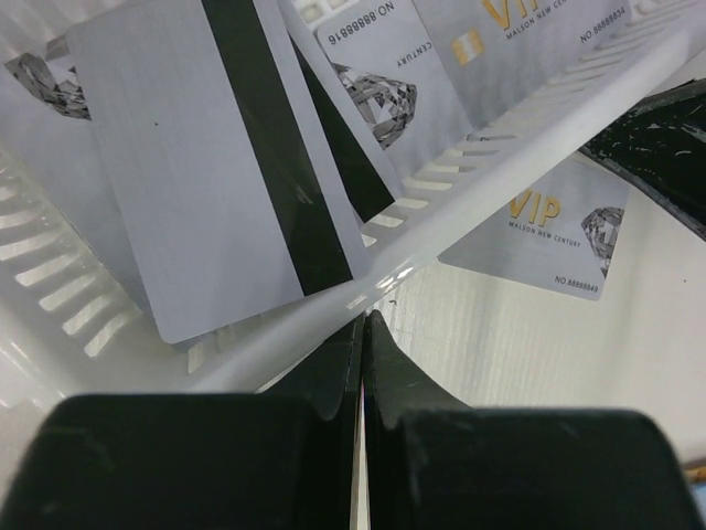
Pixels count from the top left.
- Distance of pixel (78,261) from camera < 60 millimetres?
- no
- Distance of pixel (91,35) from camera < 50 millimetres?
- no
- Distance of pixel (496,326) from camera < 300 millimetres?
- yes
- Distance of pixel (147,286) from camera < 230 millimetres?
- yes
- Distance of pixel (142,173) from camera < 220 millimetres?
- yes
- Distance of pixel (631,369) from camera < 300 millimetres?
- yes
